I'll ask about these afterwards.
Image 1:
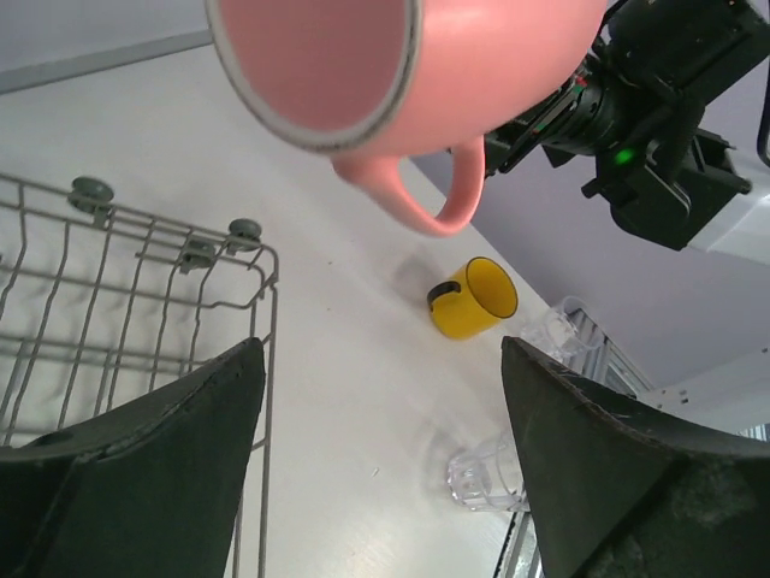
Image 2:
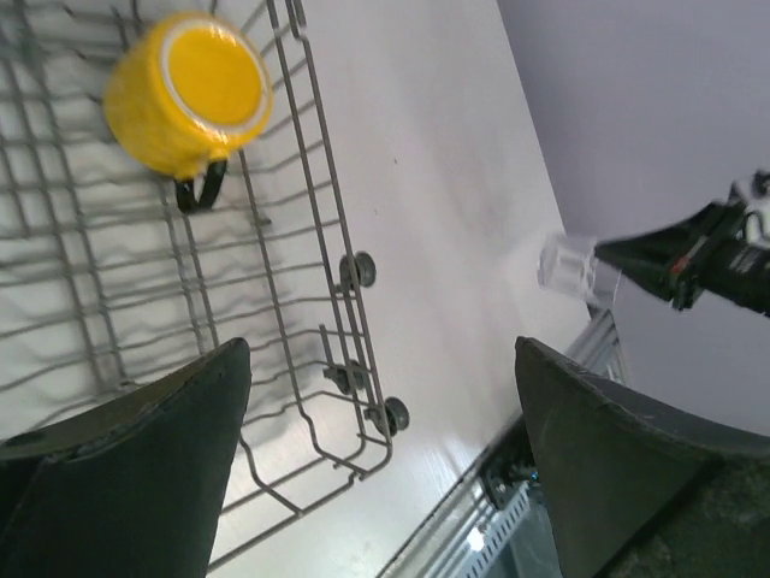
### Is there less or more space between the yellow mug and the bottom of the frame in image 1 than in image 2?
less

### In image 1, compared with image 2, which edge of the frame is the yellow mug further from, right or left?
left

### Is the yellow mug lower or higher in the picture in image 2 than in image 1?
higher

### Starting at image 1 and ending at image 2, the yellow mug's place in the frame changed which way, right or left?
left

